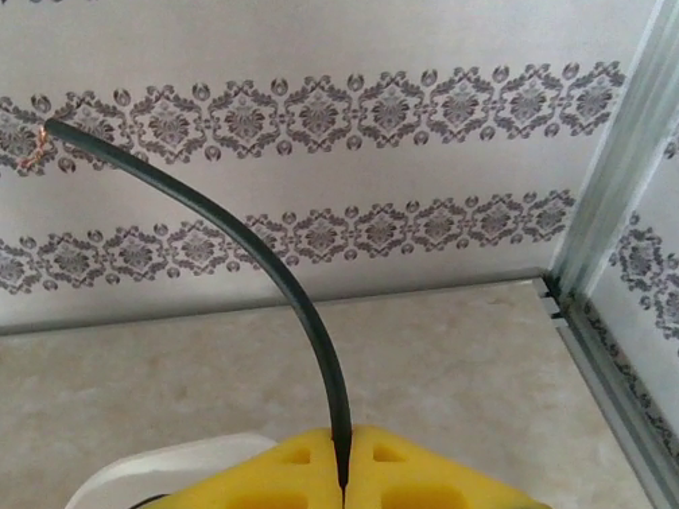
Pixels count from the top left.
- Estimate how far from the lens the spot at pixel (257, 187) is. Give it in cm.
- 47.3 cm
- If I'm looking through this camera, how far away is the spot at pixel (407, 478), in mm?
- 73 mm
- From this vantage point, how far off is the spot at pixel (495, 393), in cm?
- 48.1 cm
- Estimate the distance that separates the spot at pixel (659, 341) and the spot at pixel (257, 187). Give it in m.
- 0.396 m
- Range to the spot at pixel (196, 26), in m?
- 0.370 m
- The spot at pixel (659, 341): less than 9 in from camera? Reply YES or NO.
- NO
